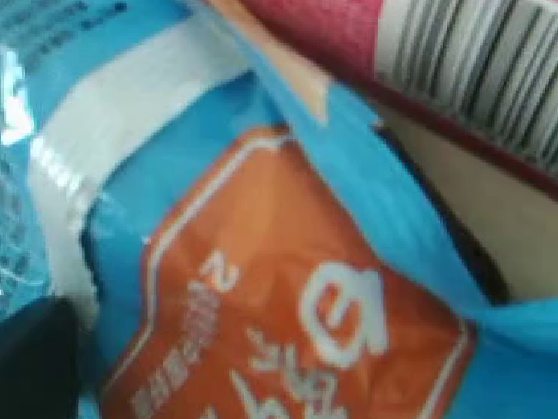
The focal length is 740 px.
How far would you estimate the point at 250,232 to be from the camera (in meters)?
0.08

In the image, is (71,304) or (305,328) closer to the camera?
(305,328)

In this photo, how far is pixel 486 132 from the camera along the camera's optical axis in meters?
0.09

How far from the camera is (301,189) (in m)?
0.08

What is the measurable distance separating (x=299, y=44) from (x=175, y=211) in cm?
2.8

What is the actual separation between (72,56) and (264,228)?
3.3cm

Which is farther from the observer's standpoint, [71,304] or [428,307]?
[71,304]

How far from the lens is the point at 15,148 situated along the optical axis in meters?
0.10

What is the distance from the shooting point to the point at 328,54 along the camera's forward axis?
3.73 inches

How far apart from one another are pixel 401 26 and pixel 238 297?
0.118 ft

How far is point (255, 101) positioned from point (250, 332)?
0.03 metres

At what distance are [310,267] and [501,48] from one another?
0.106 ft

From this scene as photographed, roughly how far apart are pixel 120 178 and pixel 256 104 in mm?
18

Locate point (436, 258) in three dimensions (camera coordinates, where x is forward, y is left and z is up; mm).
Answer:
(76, -16, -5)

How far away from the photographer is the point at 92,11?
3.67 inches

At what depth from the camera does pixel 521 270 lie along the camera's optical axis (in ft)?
0.49

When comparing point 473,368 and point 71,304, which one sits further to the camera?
point 71,304

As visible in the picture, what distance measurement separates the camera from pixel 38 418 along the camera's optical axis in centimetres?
9.5

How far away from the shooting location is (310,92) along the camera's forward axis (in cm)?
8.1

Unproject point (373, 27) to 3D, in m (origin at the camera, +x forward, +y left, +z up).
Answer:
(0.086, -0.011, 0.022)

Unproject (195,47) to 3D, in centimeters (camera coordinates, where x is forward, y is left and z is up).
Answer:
(9.0, 1.0, 2.0)
